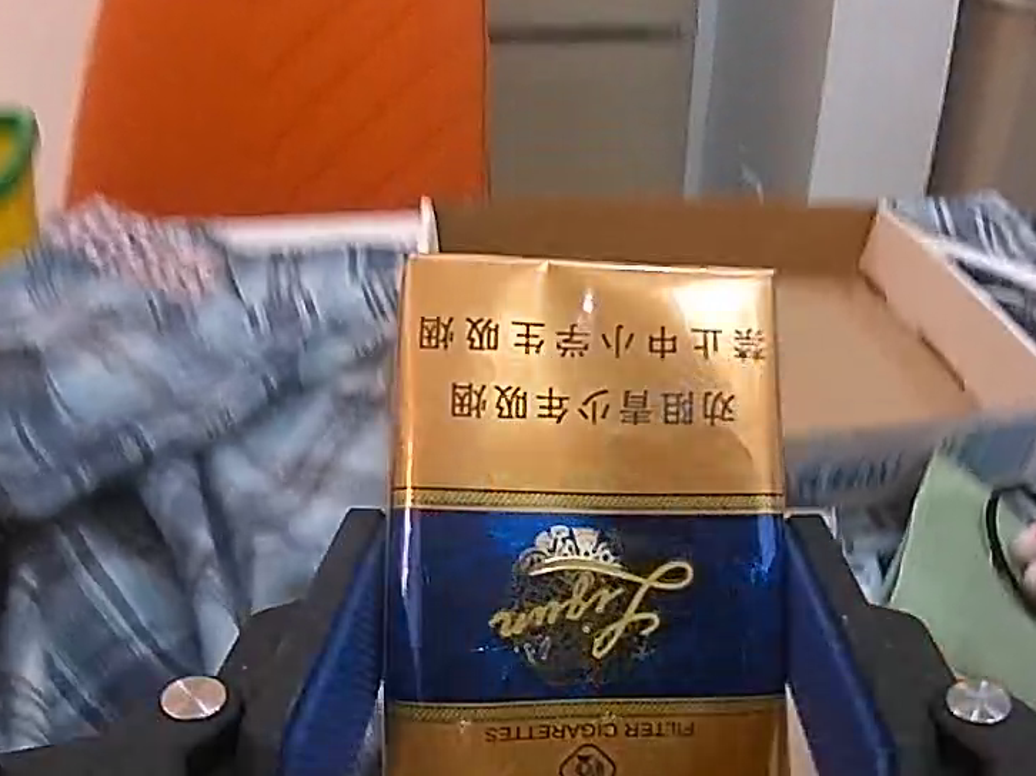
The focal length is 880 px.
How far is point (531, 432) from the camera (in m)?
0.112
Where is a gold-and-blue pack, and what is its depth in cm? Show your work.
Position in the image: (582, 669)
Endpoints: (390, 574), (781, 574)
Apparent span = 781 − 390 = 391 px
Actual span ≈ 5.0 cm
Depth = focal length × actual span / apparent span = 880 × 5.0 / 391 = 11.3 cm
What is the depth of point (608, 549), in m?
0.108
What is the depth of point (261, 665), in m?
0.083
